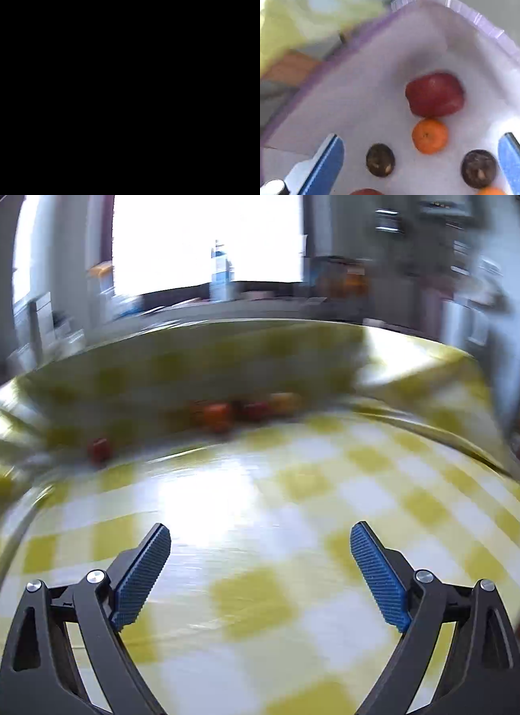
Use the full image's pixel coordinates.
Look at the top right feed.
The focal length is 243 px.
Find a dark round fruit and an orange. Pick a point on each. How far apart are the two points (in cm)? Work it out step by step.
Dark round fruit: at (380, 159), depth ≈ 29.9 cm
Orange: at (430, 136), depth ≈ 28.2 cm
Offset in the image plane ≈ 7.5 cm
Depth offset = 29.9 − 28.2 = 1.7 cm
Straight-line distance = √(offset in the image plane² + depth offset²) = √(7.5² + 1.7²) = 7.7 cm
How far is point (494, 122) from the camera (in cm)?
27.2
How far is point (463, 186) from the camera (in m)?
0.260
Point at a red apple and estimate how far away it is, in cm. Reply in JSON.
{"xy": [435, 94], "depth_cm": 27.1}
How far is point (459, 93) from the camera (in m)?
0.270
